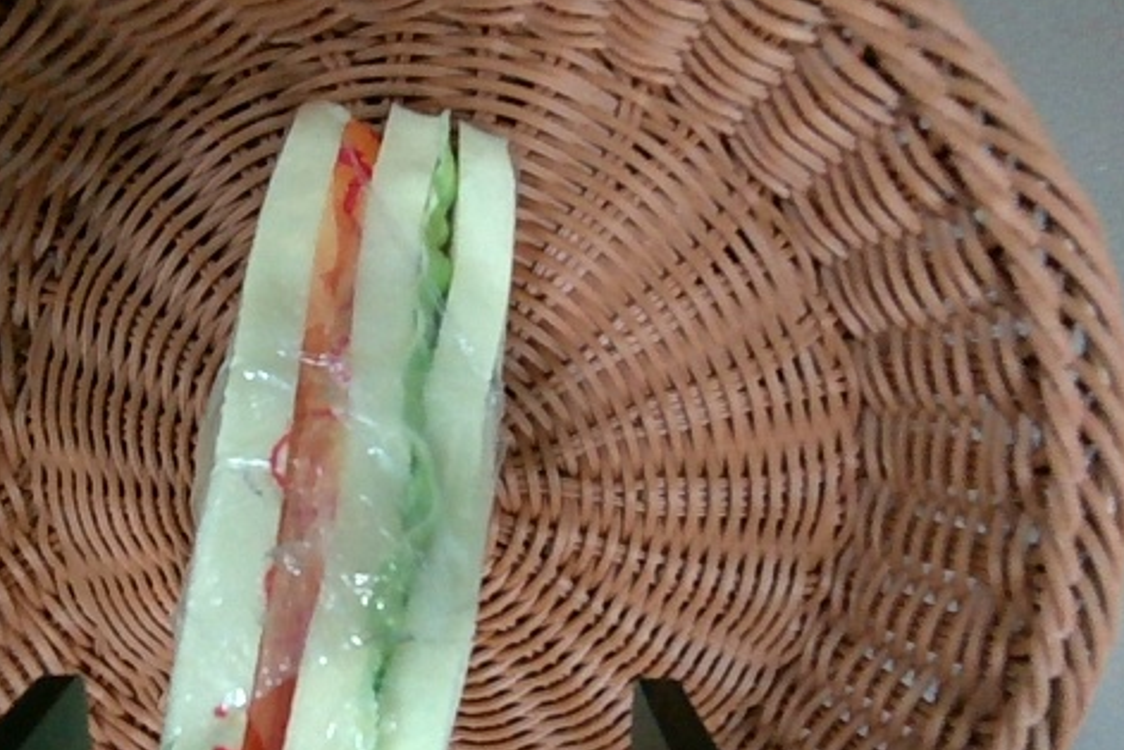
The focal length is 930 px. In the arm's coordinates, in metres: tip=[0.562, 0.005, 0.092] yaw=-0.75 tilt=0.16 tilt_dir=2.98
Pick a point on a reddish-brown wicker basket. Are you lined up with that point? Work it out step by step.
Reddish-brown wicker basket: at (814, 290)
Spot straight below the gripper: (367, 691)
Error right in the picture ≈ 0.091 m
Error up in the picture ≈ 0.060 m
Picture right, in the arm's axes = (cos(yaw), sin(yaw)) = (cos(-0.75), sin(-0.75)) = (0.732, -0.682)
Picture up, in the arm's axes = (-sin(yaw), cos(yaw)) = (0.682, 0.732)
Move = error right × picture right + error up × picture up = 0.091 × (0.732, -0.682) + 0.060 × (0.682, 0.732) = (0.108, -0.018) m
Goal = tip + move = (0.562, 0.005) + (0.108, -0.018) = (0.670, -0.013) m
Distance to move = √(0.108² + (-0.018)²) = 0.109 m
Lined up (within 0.02 m)? 0.109 ≥ 0.02, so no
